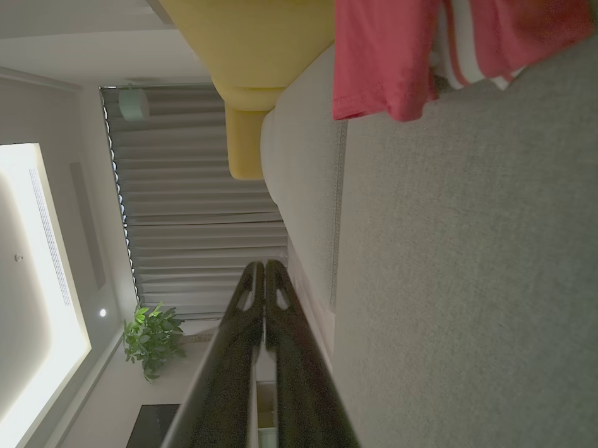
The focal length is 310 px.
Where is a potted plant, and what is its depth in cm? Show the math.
Pixel: (150, 338)
Edge pixels: (151, 308), (155, 378)
Apparent size = √((155 − 151)² + (378 − 308)²) = 70 px
Actual size ≈ 77.1 cm
Depth = focal length × actual size ÷ apparent size = 310 × 77.1 ÷ 70 = 341.4 cm
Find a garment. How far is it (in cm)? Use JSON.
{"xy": [393, 51], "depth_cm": 14.2}
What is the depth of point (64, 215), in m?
3.069
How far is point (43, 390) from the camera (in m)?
2.583
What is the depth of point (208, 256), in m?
3.993
